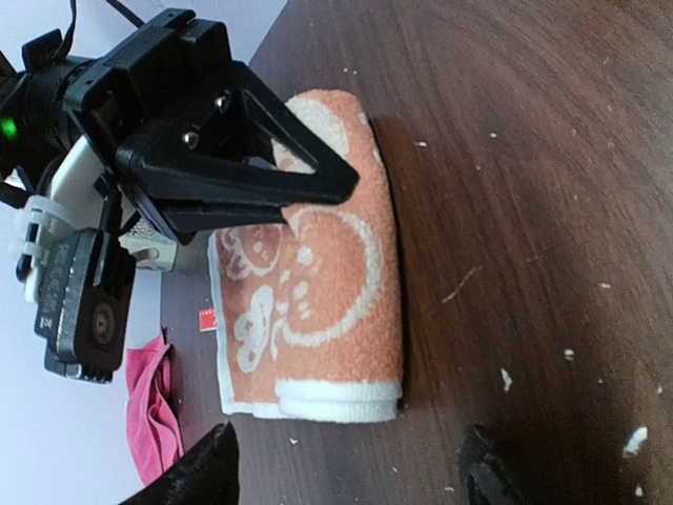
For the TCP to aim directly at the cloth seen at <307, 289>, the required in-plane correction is 1.4cm left and 3.3cm up.
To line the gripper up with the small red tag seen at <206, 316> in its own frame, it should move 13.6cm left and 9.1cm down.
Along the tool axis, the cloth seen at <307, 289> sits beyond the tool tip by 3.5cm.
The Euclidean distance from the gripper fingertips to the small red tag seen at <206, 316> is 26.2cm.
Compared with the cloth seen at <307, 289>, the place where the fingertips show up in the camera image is lower.
